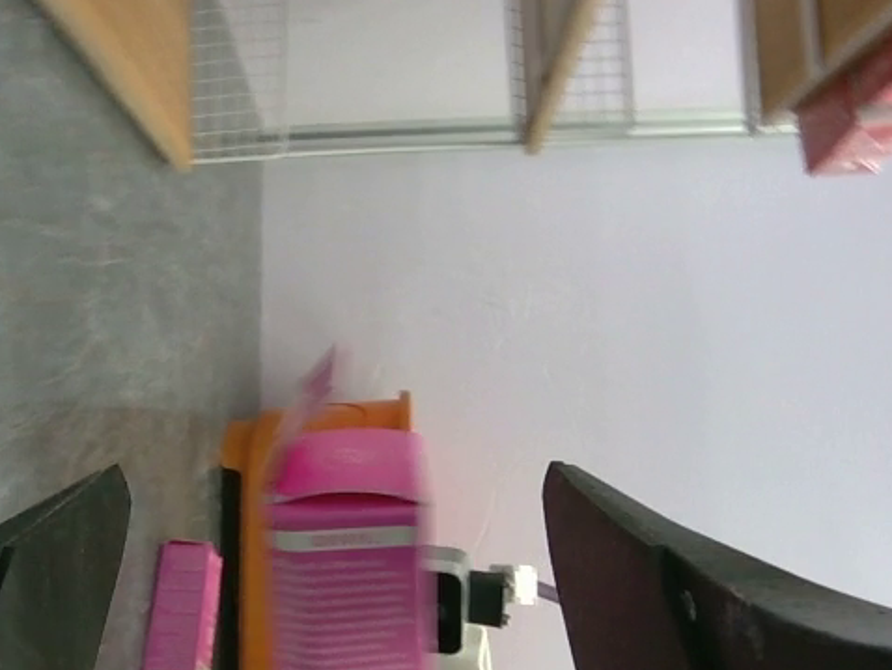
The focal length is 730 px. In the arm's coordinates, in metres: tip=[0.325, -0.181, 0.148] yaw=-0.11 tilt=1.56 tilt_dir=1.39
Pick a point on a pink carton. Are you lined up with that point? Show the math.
Pink carton: at (355, 616)
Spot straight below the gripper: left of the picture
Error right in the picture ≈ 0.005 m
Error up in the picture ≈ -0.025 m
Picture right, in the arm's axes = (cos(yaw), sin(yaw)) = (cos(-0.11), sin(-0.11)) = (0.994, -0.110)
Picture up, in the arm's axes = (-sin(yaw), cos(yaw)) = (0.110, 0.994)
Move = error right · picture right + error up · picture up = 0.005 · (0.994, -0.110) + (-0.025) · (0.110, 0.994) = (0.002, -0.025) m
Target = tip + move = (0.325, -0.181) + (0.002, -0.025) = (0.327, -0.206) m
Length of the move = √(0.002² + (-0.025)²) = 0.025 m
Lined up (within 0.02 m)? 0.025 ≥ 0.02, so no
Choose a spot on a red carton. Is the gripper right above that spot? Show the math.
Red carton: at (874, 107)
Spot straight below the gripper: left of the picture
Error right in the picture ≈ 0.125 m
Error up in the picture ≈ 0.288 m
Picture right, in the arm's axes = (cos(yaw), sin(yaw)) = (cos(-0.11), sin(-0.11)) = (0.994, -0.110)
Picture up, in the arm's axes = (-sin(yaw), cos(yaw)) = (0.110, 0.994)
Move = error right · picture right + error up · picture up = 0.125 · (0.994, -0.110) + 0.288 · (0.110, 0.994) = (0.156, 0.273) m
Target = tip + move = (0.325, -0.181) + (0.156, 0.273) = (0.481, 0.092) m
Length of the move = √(0.156² + 0.273²) = 0.314 m
Lined up (within 0.02 m)? 0.314 ≥ 0.02, so no
